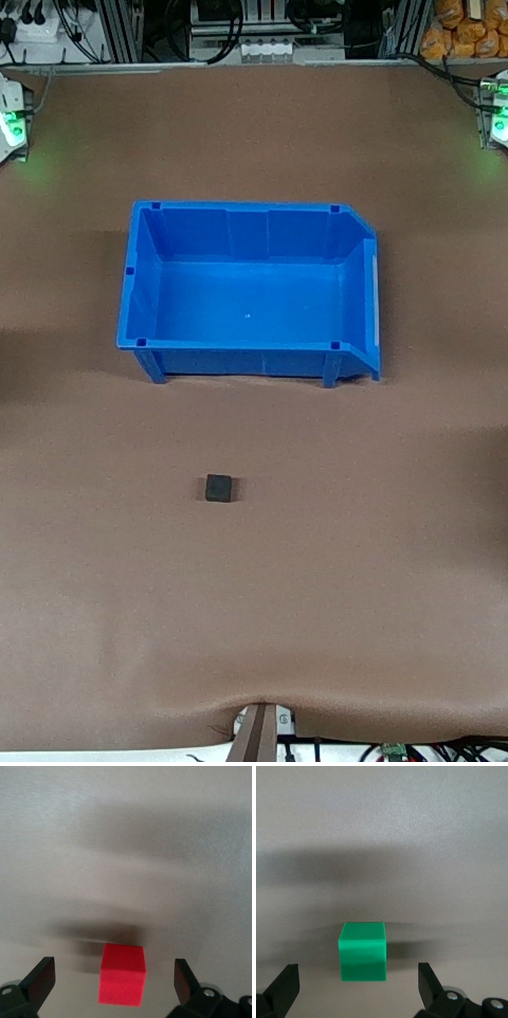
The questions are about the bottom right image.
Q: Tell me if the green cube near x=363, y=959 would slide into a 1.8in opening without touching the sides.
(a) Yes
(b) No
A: a
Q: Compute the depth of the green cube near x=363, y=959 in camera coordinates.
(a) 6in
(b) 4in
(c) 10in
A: a
